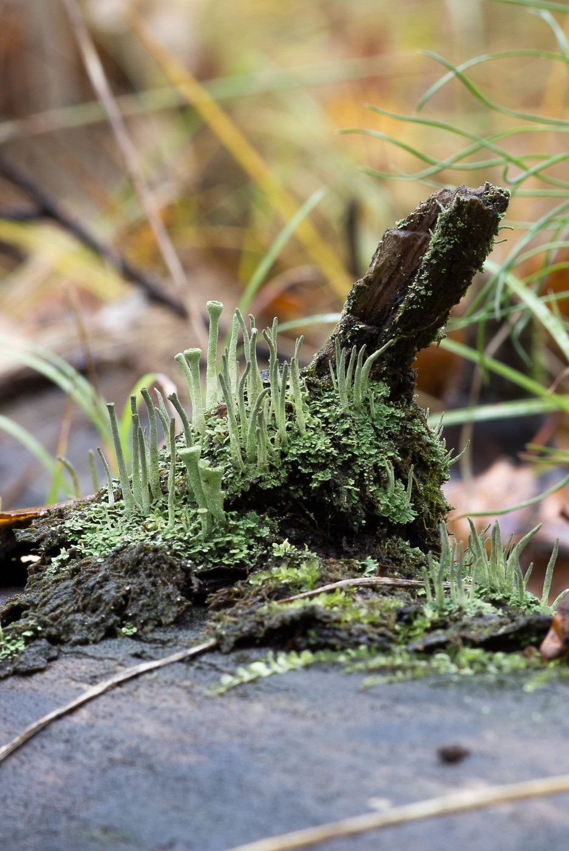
* **the fallen pine needle near (361,583) depth from viewpoint:** 15.0 cm.
* **the lichen colony on wood near (275,470) z distance from camera:** 16.1 cm.
* **measured depth of point (441,621):** 14.1 cm.
* **point (291,674) z distance from camera:** 13.4 cm.
